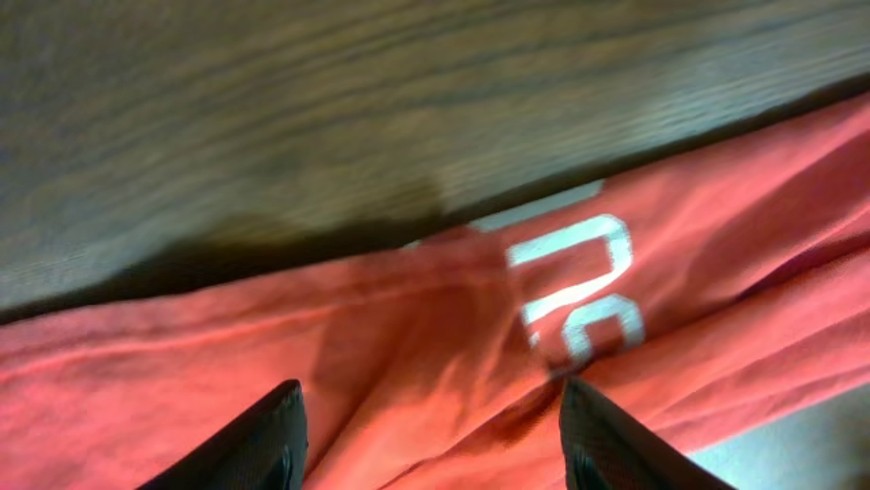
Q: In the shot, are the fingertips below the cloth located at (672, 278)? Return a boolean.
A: true
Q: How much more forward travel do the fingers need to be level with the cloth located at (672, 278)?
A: 7.1 cm
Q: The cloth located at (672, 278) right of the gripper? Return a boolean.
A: true
